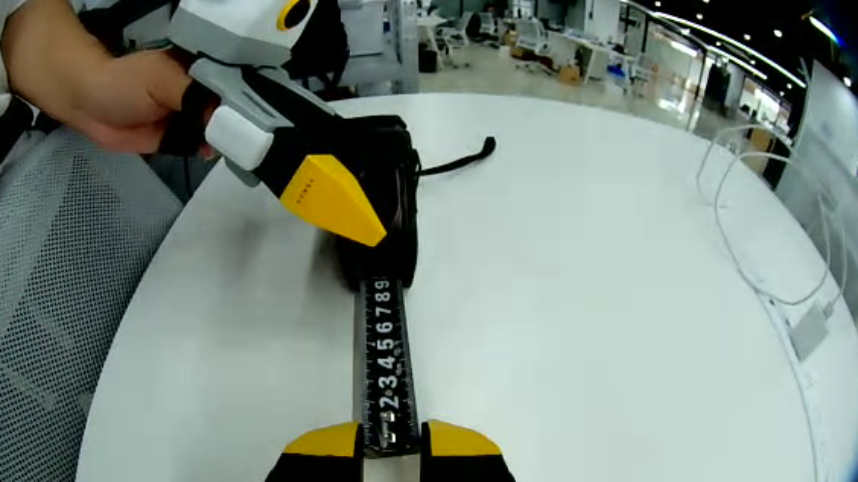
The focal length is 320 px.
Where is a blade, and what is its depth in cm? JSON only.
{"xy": [387, 368], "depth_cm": 12.7}
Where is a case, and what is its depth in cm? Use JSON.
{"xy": [387, 201], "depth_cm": 15.8}
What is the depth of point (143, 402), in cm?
13.7
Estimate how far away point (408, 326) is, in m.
0.177
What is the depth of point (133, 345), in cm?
16.5
